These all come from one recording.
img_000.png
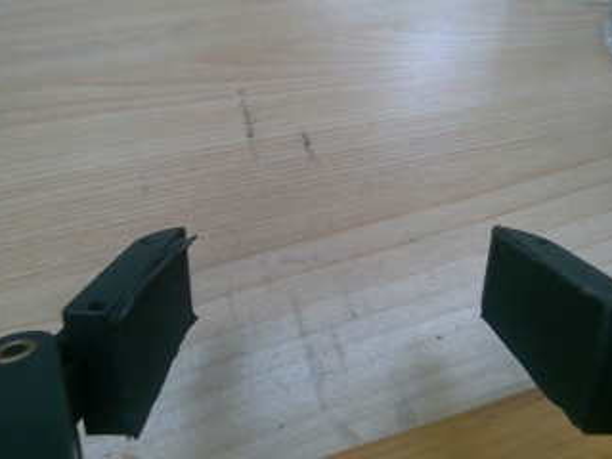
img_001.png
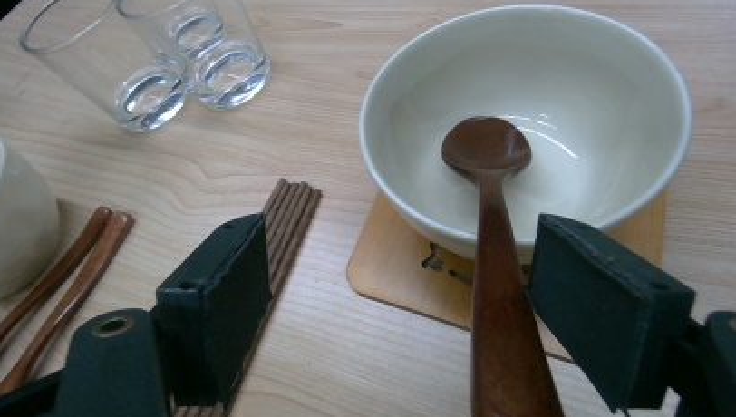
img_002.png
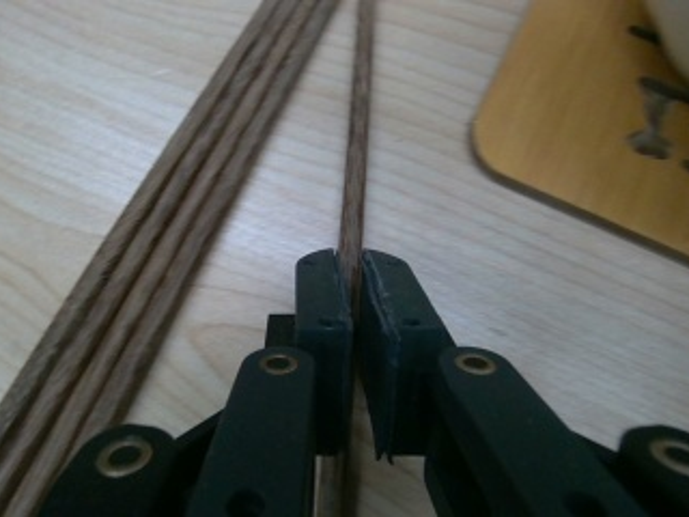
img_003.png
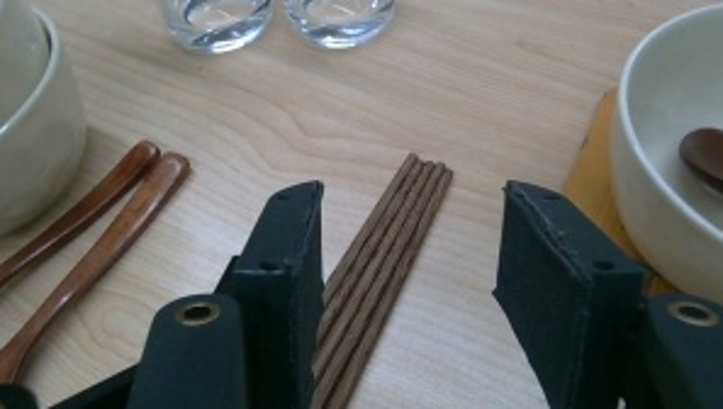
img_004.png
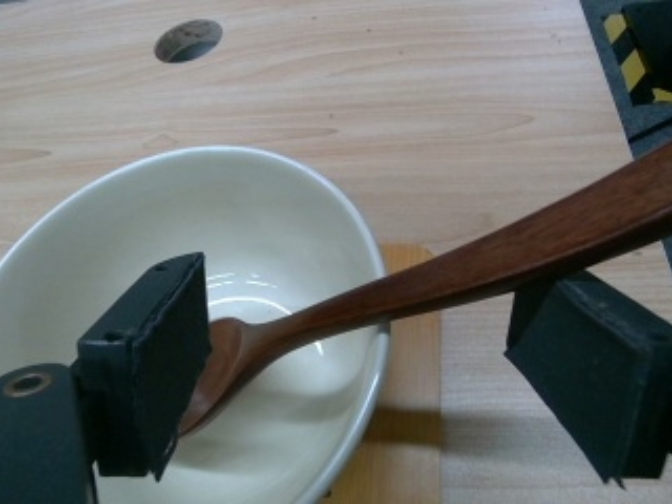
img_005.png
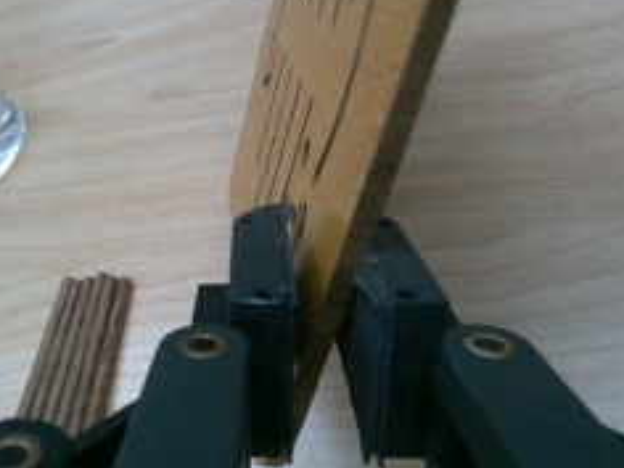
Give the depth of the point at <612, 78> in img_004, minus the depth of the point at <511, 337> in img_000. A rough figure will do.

39 in.

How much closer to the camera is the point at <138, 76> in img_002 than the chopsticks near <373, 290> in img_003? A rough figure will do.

3 in.

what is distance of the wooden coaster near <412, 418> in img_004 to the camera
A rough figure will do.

Around 6 in.

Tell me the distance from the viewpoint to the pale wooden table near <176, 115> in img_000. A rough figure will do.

Around 7 in.

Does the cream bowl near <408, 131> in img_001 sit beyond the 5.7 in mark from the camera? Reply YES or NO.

YES.

